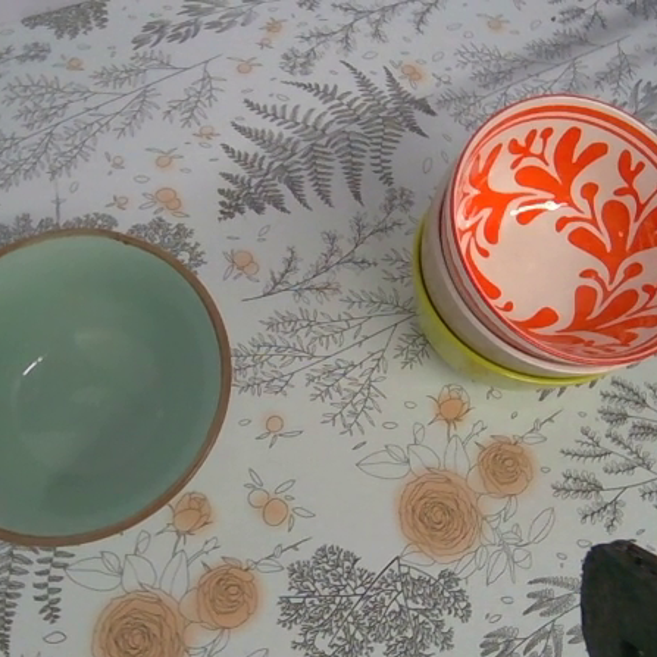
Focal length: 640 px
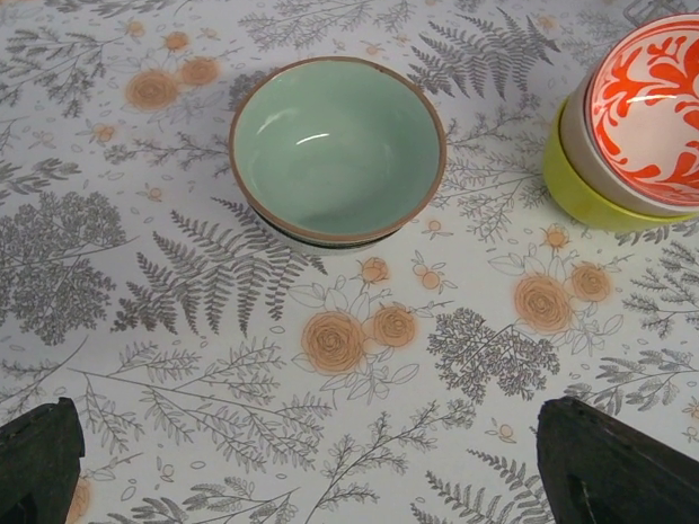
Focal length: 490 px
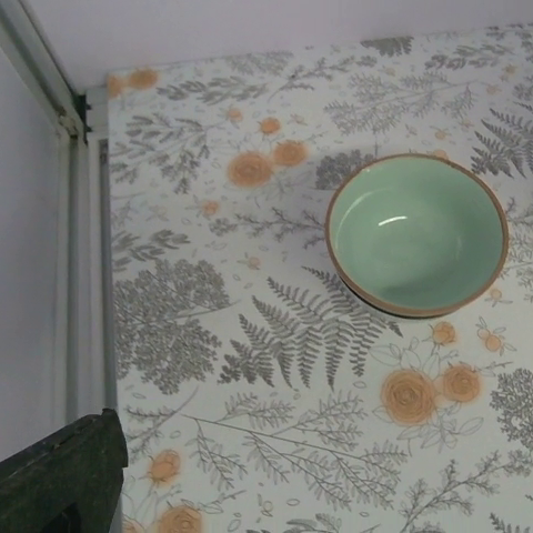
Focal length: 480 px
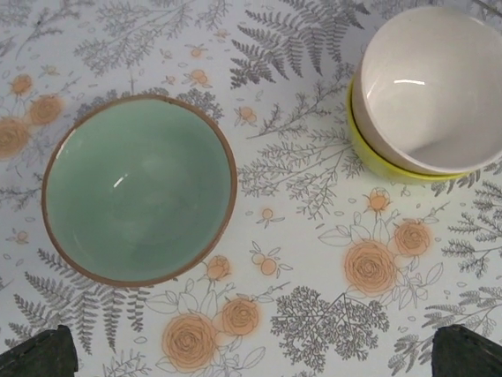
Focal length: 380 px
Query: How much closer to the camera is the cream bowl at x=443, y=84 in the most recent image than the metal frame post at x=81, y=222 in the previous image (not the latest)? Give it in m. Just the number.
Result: 0.154
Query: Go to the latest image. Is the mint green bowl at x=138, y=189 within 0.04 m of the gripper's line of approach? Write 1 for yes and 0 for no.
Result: 0
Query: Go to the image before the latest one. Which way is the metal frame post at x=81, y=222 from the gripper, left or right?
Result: left
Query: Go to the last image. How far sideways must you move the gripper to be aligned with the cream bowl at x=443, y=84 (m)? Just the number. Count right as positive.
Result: 0.149
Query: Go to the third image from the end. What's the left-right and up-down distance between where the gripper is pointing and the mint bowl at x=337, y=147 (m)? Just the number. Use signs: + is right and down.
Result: [0.021, 0.000]
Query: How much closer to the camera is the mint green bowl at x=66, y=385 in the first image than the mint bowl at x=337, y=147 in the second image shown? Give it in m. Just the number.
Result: 0.043
